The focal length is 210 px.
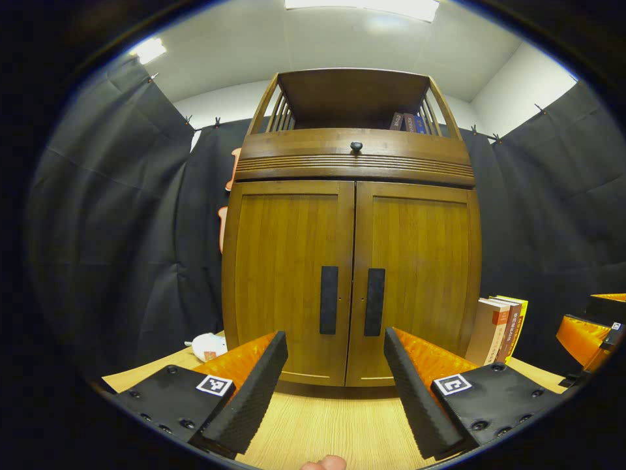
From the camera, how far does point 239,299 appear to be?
0.425 meters

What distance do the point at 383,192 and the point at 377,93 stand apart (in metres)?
0.663

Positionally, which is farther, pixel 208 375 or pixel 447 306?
pixel 447 306

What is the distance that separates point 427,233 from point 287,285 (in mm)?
312

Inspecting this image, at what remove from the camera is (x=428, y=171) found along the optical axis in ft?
1.285

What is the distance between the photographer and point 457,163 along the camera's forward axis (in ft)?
1.252

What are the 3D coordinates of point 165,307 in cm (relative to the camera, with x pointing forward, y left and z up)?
(85.8, 81.4, -42.8)

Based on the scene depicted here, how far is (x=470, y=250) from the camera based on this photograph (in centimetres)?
35.6

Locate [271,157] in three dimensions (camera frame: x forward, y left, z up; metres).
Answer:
(0.468, 0.104, 0.211)

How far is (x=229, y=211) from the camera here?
450 millimetres

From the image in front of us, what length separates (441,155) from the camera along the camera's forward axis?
0.393m

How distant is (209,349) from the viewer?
512 mm

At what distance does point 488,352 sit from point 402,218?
0.563m

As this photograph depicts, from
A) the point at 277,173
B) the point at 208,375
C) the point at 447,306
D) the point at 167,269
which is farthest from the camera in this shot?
the point at 167,269

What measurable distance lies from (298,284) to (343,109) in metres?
0.905

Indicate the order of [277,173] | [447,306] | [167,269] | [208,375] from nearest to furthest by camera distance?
1. [208,375]
2. [447,306]
3. [277,173]
4. [167,269]

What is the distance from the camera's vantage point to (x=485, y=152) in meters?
0.899

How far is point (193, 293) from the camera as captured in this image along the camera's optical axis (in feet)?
3.301

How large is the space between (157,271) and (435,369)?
1216mm

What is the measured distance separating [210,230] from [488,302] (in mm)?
1338

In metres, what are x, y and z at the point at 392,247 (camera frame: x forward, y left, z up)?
(0.389, -0.156, -0.028)

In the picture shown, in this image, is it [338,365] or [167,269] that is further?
[167,269]
